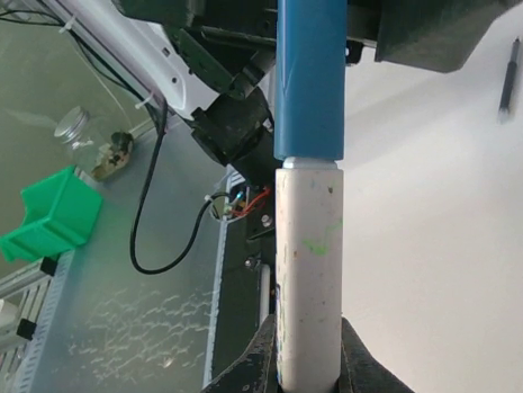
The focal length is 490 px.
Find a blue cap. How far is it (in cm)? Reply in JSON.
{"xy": [308, 79], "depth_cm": 7.9}
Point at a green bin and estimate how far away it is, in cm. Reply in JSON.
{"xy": [52, 215], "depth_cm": 76.9}
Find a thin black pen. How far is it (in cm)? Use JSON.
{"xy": [508, 79], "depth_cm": 49.5}
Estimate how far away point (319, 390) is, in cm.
8.7
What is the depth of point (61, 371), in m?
0.67
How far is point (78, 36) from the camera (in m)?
0.77
